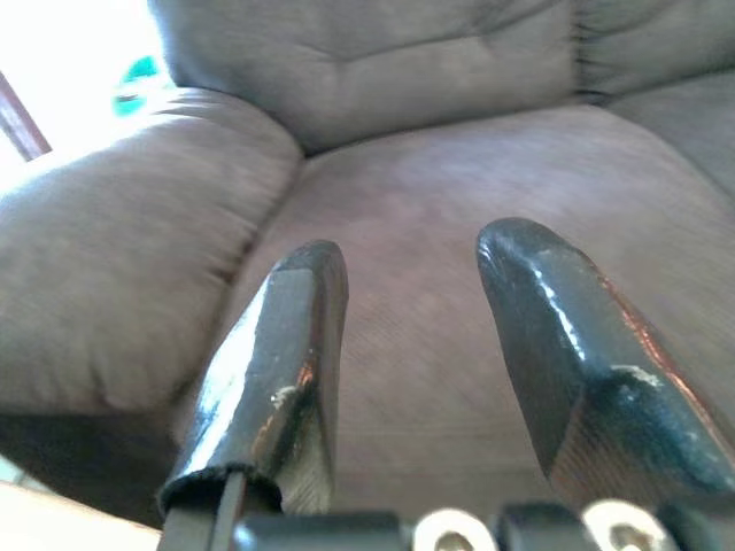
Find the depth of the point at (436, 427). About 356 millimetres
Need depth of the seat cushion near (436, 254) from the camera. About 419 millimetres
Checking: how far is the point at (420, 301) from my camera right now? About 390 millimetres
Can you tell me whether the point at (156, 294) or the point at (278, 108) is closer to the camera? The point at (156, 294)
